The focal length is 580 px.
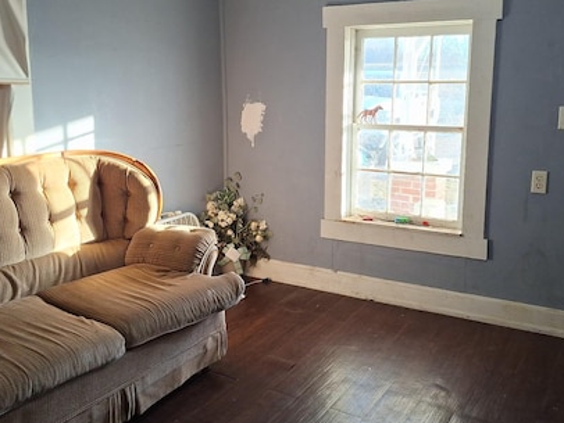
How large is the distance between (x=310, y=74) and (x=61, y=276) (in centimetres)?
202

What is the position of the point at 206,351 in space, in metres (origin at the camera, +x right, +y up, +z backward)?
(-0.36, -0.66, -2.73)

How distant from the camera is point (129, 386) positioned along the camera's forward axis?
7.60ft

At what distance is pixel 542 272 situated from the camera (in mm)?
3258

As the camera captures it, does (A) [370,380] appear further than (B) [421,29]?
No

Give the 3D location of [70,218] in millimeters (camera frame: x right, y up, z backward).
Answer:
(-1033, -33, -2787)

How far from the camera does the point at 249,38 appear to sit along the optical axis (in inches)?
155

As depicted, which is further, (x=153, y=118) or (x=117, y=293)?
(x=153, y=118)

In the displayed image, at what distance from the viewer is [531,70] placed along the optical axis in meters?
3.10

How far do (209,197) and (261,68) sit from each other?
0.97 metres

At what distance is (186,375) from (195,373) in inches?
3.3

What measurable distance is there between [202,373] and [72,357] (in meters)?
0.89

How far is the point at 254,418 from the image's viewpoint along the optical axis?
244 cm

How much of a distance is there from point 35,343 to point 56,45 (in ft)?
5.32

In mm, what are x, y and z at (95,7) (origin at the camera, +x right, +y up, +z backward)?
(-1020, 1115, -3099)

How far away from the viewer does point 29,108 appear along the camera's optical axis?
2.80m

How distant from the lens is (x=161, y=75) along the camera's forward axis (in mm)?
3605

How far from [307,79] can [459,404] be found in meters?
2.19

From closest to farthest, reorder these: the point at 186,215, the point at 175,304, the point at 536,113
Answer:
the point at 175,304
the point at 536,113
the point at 186,215

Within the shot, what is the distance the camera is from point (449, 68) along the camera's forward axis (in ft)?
11.1

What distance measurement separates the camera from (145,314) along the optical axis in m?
2.32

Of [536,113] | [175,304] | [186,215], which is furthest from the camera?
[186,215]

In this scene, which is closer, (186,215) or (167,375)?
(167,375)
